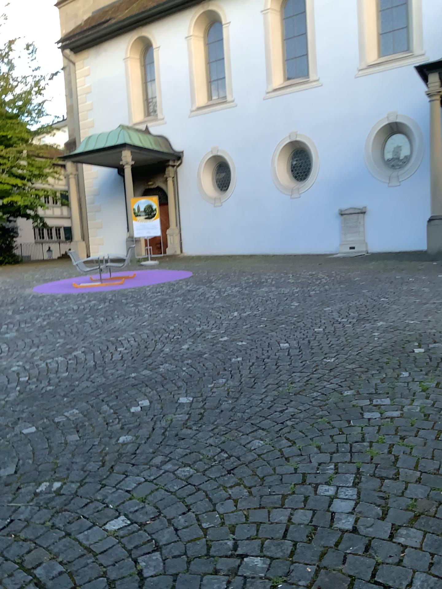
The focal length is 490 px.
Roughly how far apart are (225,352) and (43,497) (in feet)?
8.30

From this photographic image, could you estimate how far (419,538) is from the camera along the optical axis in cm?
178

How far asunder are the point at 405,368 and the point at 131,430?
2.02m

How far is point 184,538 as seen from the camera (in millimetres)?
1937

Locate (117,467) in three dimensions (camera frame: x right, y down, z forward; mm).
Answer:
(-543, 948, 2590)

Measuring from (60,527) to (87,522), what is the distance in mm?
117

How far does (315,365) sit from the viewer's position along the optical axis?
3955mm

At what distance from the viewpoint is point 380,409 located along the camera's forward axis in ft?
9.58

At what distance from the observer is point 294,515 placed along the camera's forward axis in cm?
199

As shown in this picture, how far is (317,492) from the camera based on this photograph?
2.13m

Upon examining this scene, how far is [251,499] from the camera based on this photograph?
214 centimetres

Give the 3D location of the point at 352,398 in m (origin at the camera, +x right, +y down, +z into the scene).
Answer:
(0.86, 0.71, 3.17)

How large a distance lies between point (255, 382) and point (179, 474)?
1.39 metres

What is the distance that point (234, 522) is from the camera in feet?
6.55

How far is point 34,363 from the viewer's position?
189 inches

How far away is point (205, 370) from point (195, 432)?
1.25m

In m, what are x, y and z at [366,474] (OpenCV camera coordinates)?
(0.67, 0.85, 2.23)
